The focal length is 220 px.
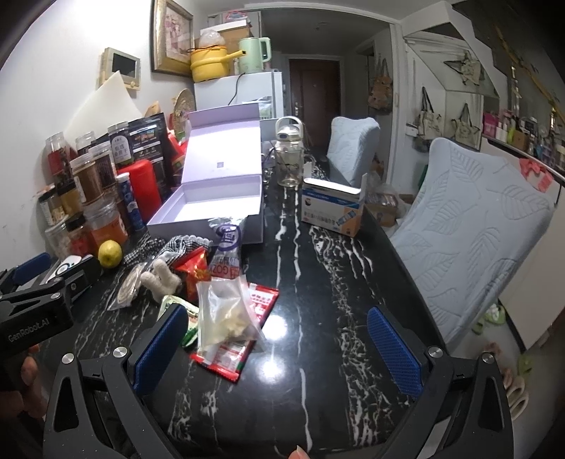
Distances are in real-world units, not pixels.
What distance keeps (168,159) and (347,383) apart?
0.668 m

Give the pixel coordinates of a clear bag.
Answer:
(226, 314)

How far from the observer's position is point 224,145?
569 mm

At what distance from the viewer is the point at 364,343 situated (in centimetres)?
21.8

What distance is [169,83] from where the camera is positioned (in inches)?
32.20

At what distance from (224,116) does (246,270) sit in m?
0.511

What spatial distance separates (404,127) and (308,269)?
79.81 inches

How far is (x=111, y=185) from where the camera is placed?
0.376m

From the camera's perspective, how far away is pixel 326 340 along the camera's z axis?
0.747ft

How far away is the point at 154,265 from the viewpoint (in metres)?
0.257

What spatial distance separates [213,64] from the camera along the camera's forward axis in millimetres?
864

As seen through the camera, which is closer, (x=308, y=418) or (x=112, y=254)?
(x=308, y=418)

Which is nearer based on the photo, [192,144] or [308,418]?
[308,418]

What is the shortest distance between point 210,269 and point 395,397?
0.298m

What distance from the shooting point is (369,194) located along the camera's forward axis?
1839 millimetres

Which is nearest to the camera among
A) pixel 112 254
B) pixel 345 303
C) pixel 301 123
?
pixel 345 303

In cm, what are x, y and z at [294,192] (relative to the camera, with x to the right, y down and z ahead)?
(4.5, -13.1, 58.3)

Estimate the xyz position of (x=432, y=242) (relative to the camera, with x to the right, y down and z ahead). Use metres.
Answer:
(0.416, 0.005, 0.480)

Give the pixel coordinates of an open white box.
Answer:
(208, 212)

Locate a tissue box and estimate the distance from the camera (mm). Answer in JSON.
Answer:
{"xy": [331, 207], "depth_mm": 391}
